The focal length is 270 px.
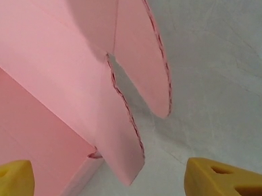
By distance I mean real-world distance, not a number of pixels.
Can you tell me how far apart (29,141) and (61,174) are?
42mm

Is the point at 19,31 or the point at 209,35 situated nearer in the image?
the point at 19,31

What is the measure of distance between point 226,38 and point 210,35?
0.49 inches

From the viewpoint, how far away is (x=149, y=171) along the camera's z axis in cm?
21.8

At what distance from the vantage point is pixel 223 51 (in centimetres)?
22.5

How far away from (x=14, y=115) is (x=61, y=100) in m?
0.094

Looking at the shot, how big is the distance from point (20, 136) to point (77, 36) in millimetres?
168

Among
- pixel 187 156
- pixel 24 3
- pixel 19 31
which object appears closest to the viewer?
pixel 24 3

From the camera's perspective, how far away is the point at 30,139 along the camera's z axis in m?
0.235

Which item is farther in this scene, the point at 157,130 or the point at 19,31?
the point at 157,130

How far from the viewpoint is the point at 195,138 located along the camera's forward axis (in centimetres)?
21.8

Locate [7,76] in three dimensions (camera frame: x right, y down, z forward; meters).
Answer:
(-0.121, -0.021, 0.248)

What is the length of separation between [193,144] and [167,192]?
0.140 ft

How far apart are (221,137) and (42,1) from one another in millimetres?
170

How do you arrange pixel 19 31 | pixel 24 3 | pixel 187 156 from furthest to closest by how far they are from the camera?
pixel 187 156, pixel 19 31, pixel 24 3

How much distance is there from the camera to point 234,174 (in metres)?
0.081

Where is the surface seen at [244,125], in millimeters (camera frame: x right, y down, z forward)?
(86, 21, 215)

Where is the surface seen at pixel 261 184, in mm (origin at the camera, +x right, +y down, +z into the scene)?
(35, 23, 76)

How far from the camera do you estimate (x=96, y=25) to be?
8.9cm

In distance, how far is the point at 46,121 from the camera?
23.6cm

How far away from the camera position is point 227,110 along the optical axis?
218mm

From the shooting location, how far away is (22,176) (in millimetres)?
83
